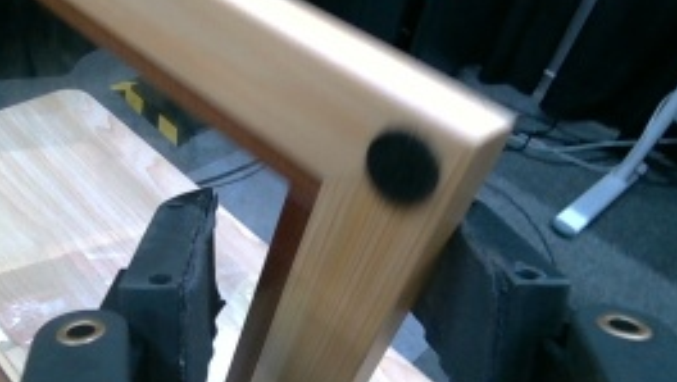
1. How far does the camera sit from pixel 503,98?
205.6 centimetres
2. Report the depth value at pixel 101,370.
5.8 centimetres
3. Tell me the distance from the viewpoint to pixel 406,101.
7.0 centimetres
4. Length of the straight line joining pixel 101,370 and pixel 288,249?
3.5 centimetres
